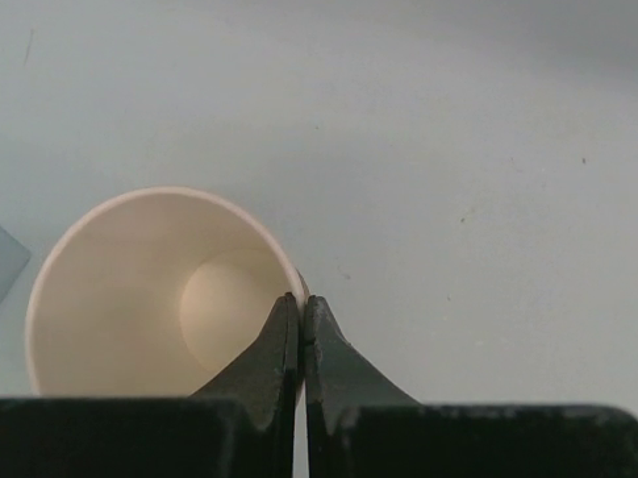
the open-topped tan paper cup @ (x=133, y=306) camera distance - 183 mm
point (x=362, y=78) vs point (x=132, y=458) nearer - point (x=132, y=458)
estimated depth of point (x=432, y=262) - 259 mm
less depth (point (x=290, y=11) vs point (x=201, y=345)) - point (x=201, y=345)
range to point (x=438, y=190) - 260 mm
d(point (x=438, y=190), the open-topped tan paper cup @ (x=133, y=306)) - 156 mm
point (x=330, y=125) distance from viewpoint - 267 mm
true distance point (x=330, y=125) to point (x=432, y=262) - 87 mm
